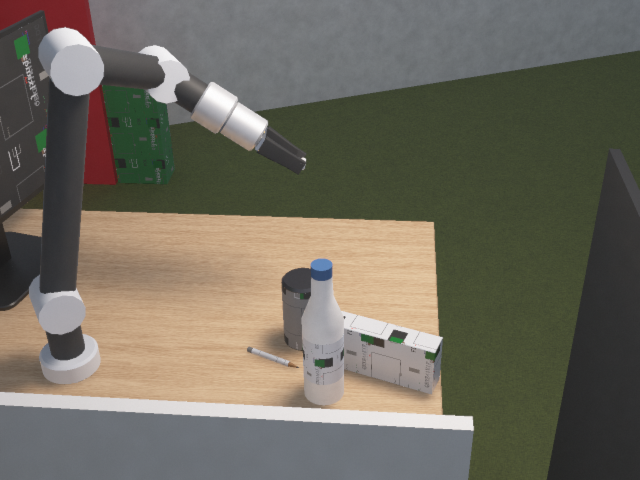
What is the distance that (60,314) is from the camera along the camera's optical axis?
120.9 centimetres

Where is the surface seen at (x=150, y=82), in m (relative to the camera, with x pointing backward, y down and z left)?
(-1.217, -0.231, 0.249)

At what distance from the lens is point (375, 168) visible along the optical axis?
3.737 meters

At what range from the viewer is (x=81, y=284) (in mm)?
1495

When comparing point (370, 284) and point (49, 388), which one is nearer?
point (49, 388)

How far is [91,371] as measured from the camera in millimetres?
1281

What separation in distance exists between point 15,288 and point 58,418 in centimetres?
62.0

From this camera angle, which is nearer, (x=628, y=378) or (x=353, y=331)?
(x=353, y=331)

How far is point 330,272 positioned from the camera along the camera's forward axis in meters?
1.121

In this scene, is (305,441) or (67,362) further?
(67,362)

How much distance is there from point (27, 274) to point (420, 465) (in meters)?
0.899

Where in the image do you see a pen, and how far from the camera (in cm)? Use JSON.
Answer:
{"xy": [271, 357], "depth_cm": 130.5}

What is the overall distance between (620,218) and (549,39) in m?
3.494

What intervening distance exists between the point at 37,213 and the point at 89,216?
11.2cm

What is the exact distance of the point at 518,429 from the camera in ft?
7.799

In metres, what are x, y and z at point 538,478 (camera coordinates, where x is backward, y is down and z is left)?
(-2.225, 0.640, -0.586)

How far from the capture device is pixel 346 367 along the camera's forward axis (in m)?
1.286

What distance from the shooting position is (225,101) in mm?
1268
